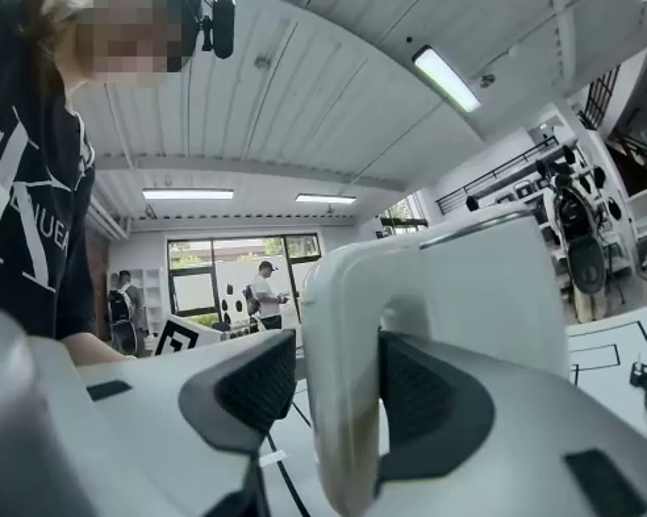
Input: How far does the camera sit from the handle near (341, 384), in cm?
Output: Approximately 8 cm
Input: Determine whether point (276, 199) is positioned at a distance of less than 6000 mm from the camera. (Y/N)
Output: Y
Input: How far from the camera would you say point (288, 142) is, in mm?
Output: Approximately 2227 mm
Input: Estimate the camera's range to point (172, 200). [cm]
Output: Approximately 284 cm
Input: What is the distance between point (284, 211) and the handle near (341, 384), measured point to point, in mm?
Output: Approximately 4476 mm
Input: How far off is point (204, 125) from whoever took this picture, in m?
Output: Approximately 1.64 m
